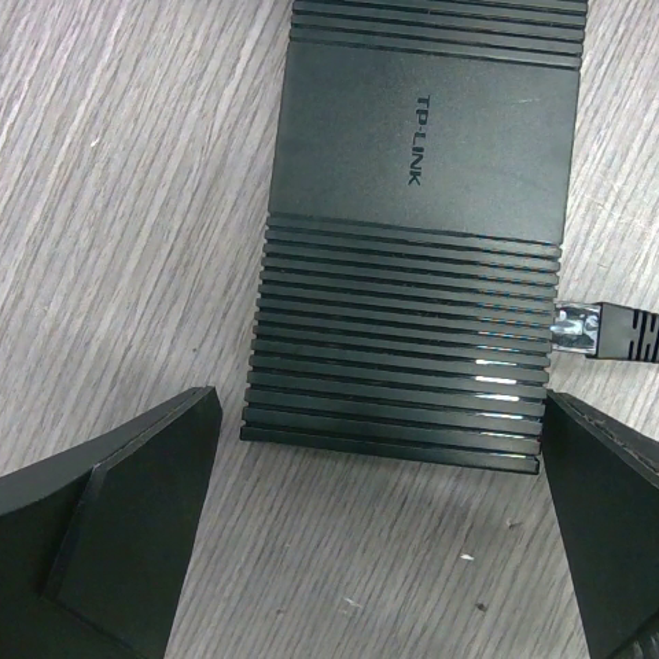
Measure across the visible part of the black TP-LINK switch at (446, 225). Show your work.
Real size: about 6.4 cm
Edge pixels: (268, 206), (562, 238)
Size in the image = sqrt((562 - 268)^2 + (238 - 206)^2) = 296 px
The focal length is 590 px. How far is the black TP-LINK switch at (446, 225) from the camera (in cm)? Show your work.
Distance = focal length * real size / size in the image = 590 * 6.4 / 296 = 12.8 cm
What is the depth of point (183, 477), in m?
0.124
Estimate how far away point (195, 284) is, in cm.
15.6
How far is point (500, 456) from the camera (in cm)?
12.7
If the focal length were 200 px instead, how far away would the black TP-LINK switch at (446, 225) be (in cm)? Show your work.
Distance = focal length * real size / size in the image = 200 * 6.4 / 296 = 4.3 cm
